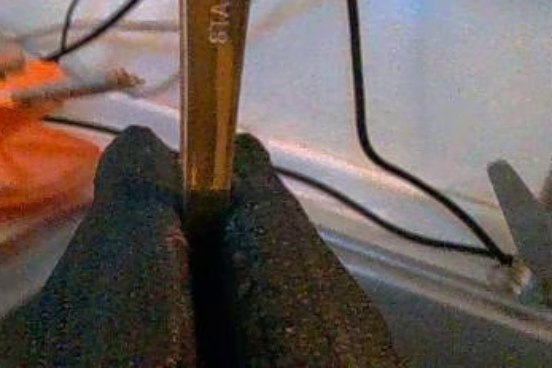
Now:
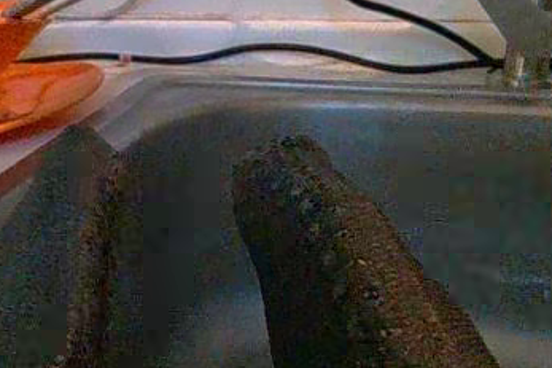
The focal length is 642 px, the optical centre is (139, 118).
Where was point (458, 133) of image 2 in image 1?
[444, 326]
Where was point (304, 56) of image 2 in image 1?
[312, 190]
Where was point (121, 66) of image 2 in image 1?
hidden
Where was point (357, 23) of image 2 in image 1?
[375, 175]
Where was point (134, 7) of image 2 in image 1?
[165, 91]
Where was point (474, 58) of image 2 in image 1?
[482, 245]
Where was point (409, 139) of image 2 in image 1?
[392, 316]
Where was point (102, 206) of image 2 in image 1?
on the gripper
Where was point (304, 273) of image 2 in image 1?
on the gripper
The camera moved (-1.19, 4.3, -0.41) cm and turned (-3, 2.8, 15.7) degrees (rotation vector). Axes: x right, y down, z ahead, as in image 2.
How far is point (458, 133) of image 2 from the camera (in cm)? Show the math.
Match in image 1: (444, 326)
Lens distortion: small
With the camera's turn undone = (444, 326) rotated by (3, -2.8, -15.7) degrees = (442, 203)
Parallax in y = 203 − 133 = 70 px
Pixels from centre = 203 − 118 = 85 px
Depth = (focal length × move down − pixels from centre × move ahead) ÷ parallax = (642 × 4.3 − 85 × (-0.41)) ÷ 70 = (2760.6 − (-34.85)) ÷ 70 = 2795.45 ÷ 70 = 39.9 cm
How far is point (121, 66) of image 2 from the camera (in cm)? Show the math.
Match in image 1: hidden, so can't triangulate
Depth ≈ 51.5 cm
